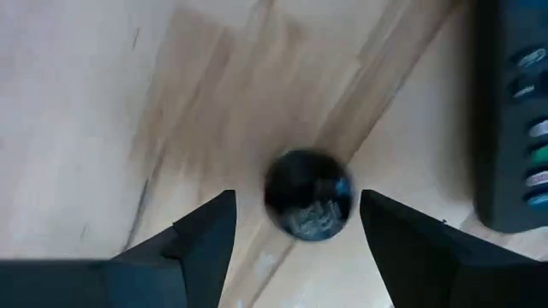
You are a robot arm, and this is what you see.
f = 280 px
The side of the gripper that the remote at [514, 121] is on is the right.
